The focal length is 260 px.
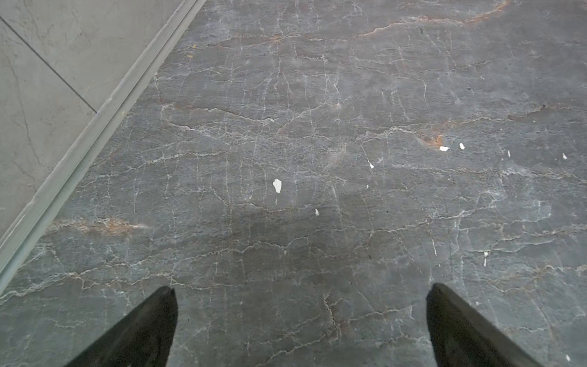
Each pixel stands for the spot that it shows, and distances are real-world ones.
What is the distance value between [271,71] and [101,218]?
173 mm

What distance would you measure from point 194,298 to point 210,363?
1.29 inches

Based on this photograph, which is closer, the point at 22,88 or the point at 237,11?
the point at 22,88

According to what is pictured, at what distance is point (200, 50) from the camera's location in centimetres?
25.4

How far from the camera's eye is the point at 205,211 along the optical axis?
0.183m

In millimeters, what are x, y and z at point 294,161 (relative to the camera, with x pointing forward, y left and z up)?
(194, -1, 17)

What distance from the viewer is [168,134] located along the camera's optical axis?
21.2 centimetres

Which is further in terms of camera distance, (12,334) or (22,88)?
(22,88)

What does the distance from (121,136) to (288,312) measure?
0.604 feet

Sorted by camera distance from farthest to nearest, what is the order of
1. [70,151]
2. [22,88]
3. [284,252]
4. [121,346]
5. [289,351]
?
1. [70,151]
2. [22,88]
3. [284,252]
4. [289,351]
5. [121,346]

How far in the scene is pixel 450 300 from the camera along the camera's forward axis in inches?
3.32

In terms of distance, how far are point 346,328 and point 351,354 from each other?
0.012 metres

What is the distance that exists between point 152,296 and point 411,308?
13.3cm

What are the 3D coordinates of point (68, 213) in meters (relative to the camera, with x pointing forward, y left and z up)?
(0.188, 0.158, -0.019)

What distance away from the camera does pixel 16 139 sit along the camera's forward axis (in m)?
0.224

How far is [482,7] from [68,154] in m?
0.459

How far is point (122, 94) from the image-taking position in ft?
0.917

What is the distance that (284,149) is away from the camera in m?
0.199

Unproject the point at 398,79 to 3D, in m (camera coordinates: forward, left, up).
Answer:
(0.222, -0.096, 0.089)

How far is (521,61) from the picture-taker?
0.730 ft

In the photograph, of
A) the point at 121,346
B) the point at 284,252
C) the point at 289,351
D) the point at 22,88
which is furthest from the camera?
the point at 22,88

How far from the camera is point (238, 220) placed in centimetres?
17.9

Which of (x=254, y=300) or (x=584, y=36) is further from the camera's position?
(x=584, y=36)
